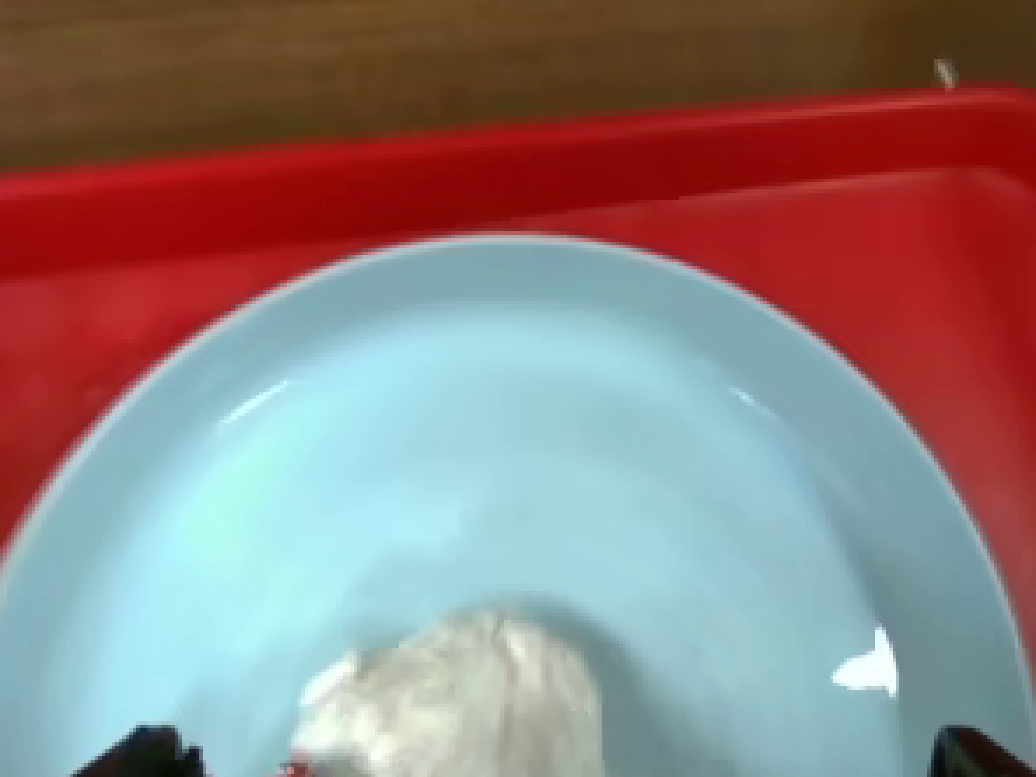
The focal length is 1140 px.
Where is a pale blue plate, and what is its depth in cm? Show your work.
Position in the image: (516, 421)
Edge pixels: (38, 507), (1031, 700)
Span in pixels = √((1031 - 38)² + (700 - 507)²) = 1012 px
True span ≈ 17.7 cm
Depth = focal length × true span / span in pixels = 1140 × 17.7 / 1012 = 19.9 cm
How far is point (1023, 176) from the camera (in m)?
0.265
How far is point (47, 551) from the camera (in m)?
0.177
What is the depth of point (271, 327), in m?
0.191
